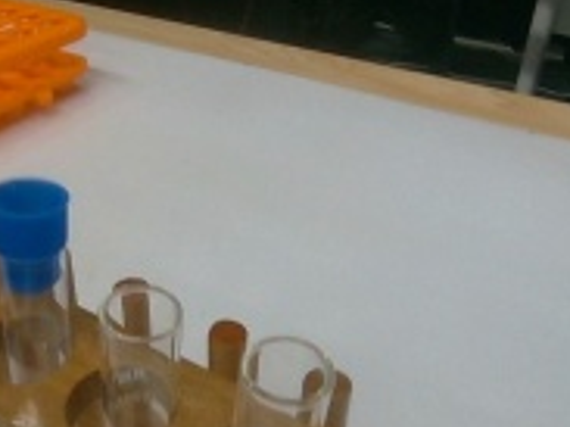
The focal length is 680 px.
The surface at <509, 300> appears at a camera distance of 29.5 cm.
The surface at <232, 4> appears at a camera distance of 164.5 cm.
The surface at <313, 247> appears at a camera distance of 32.2 cm.
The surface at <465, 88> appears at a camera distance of 52.1 cm.
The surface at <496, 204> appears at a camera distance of 35.7 cm.
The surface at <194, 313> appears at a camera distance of 28.0 cm.
